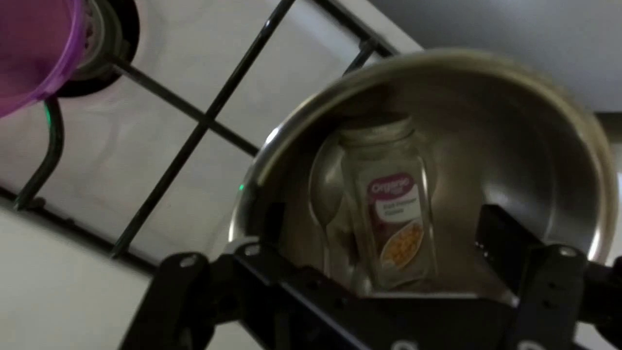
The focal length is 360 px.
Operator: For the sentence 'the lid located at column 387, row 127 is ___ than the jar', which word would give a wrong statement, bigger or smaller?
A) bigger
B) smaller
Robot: A
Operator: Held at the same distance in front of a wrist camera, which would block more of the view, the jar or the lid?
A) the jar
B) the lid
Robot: A
